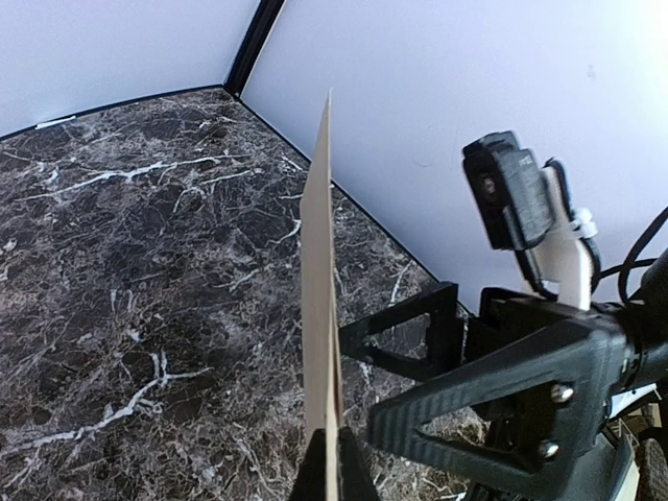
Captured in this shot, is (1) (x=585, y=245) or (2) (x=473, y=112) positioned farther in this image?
(2) (x=473, y=112)

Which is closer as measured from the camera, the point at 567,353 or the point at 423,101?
the point at 567,353

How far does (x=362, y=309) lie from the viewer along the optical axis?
43.8 cm

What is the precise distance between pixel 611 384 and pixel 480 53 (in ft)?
1.618

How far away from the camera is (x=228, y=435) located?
273mm

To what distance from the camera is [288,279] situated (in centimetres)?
41.3

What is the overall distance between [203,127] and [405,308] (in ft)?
1.474

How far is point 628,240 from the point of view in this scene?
16.00 inches

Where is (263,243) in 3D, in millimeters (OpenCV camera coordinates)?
(-74, -10, 428)

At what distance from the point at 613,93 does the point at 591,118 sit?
0.052 m

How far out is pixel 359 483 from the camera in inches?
2.51

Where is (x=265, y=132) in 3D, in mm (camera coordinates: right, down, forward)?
(-102, -204, 584)

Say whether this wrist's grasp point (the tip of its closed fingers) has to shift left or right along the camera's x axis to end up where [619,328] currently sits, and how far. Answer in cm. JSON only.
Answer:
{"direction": "right", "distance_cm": 10.3}

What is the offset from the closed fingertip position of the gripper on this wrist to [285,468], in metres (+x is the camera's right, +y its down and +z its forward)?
(-0.038, 0.137, 0.184)

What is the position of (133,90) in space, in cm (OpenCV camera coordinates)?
(-31.4, -26.4, 48.8)

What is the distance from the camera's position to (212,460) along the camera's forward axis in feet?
0.829

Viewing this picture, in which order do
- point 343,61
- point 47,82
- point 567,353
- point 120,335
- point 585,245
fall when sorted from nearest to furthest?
point 567,353 → point 585,245 → point 120,335 → point 47,82 → point 343,61

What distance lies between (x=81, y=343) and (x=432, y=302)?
0.283 metres

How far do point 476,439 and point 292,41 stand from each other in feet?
2.315

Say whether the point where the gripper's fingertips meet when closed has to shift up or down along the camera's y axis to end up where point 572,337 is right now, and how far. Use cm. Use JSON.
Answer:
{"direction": "up", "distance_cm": 2.7}

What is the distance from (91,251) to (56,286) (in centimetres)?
5.4

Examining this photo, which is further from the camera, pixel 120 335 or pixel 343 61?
pixel 343 61

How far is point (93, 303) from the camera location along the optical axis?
281mm

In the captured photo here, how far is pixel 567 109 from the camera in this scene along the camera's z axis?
39.5cm

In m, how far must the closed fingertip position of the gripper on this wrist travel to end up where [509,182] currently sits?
0.121

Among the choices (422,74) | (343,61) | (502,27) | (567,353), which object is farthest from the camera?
(343,61)

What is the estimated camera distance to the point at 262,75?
64.9 cm
